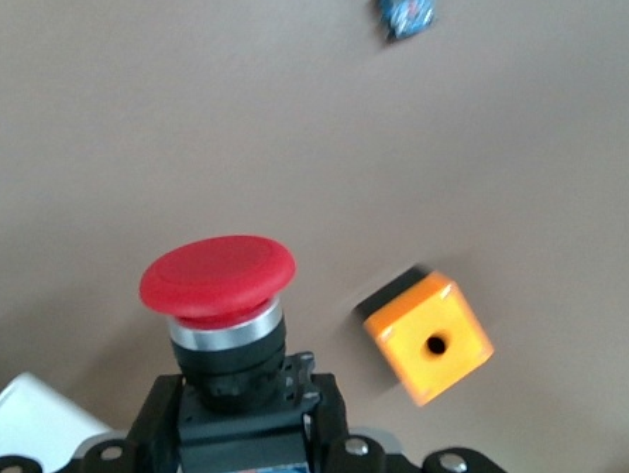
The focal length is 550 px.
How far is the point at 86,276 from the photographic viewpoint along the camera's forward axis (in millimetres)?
437

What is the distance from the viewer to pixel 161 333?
0.462m

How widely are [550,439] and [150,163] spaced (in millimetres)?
485

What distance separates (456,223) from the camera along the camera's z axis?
19.90 inches

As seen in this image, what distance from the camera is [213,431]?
14.0cm

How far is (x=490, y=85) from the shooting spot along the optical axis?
484mm

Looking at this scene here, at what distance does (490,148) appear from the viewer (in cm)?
49.7

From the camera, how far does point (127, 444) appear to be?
12.0 cm

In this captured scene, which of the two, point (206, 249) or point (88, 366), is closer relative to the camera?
point (206, 249)

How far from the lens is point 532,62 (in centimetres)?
48.9

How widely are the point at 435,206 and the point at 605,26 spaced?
0.744 ft

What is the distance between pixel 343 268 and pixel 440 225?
0.321 ft

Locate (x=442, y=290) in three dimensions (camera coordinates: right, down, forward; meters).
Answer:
(0.102, 0.043, 0.450)

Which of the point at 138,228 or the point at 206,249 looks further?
the point at 138,228

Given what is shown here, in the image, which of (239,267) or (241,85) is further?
(241,85)

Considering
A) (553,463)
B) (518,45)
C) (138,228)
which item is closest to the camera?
(138,228)

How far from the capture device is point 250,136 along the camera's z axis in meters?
0.444

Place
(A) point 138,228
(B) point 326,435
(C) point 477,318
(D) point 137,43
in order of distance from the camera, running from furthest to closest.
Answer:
(C) point 477,318 > (A) point 138,228 > (D) point 137,43 > (B) point 326,435

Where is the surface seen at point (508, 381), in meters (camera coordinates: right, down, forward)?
(0.190, 0.142, 0.557)

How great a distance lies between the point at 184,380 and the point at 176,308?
0.118 ft

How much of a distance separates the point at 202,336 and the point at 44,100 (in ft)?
1.137

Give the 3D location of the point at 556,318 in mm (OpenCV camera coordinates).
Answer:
(236, 80, 554)

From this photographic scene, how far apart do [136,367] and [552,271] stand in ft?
1.299
